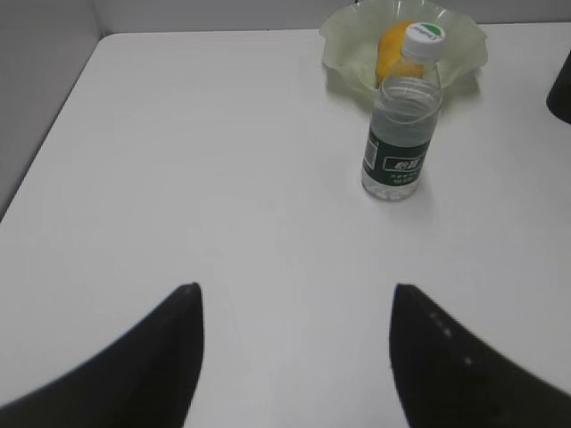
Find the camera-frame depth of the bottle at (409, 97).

I'd estimate 36.2 centimeters.

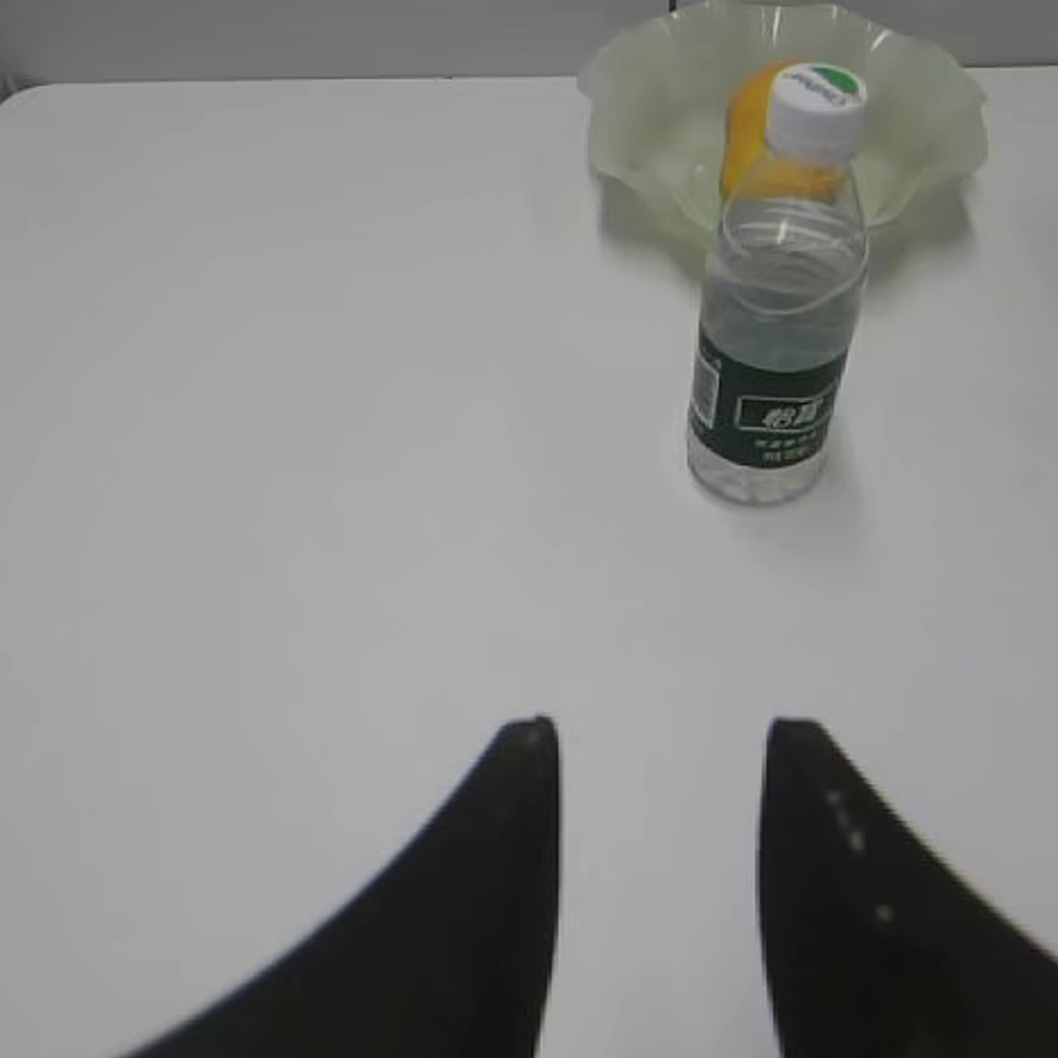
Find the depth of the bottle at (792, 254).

I'd estimate 36.6 centimeters.

